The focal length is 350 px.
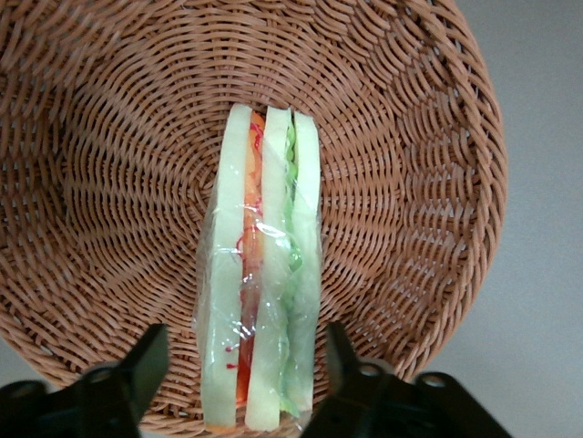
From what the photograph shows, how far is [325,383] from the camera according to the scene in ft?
0.734

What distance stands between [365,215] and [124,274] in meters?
0.163

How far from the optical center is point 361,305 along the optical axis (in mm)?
240

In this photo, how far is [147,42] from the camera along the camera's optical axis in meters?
0.198

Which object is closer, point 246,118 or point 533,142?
point 246,118

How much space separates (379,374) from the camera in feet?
0.370

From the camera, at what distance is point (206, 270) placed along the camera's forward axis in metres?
0.148

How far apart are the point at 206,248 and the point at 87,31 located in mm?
136

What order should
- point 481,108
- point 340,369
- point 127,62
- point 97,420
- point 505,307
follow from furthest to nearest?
point 505,307 > point 127,62 > point 481,108 > point 340,369 > point 97,420

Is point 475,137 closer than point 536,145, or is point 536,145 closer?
point 475,137

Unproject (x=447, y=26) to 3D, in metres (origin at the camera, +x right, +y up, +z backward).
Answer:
(0.072, 0.092, -0.164)

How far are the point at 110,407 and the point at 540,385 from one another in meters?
0.322

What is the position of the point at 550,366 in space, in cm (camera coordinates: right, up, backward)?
(20.3, -11.3, -27.8)

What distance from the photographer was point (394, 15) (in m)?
0.169

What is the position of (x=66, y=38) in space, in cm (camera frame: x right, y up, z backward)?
(-11.9, 9.7, -18.5)

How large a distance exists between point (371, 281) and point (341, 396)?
14.4cm

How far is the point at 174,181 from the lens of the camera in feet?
0.724

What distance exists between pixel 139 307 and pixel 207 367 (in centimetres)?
12.9

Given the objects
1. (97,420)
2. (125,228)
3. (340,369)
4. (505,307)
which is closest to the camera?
(97,420)

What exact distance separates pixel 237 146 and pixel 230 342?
88 millimetres

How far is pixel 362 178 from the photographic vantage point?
21.7 centimetres

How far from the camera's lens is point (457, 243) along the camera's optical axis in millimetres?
196

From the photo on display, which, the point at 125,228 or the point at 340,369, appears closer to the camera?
the point at 340,369
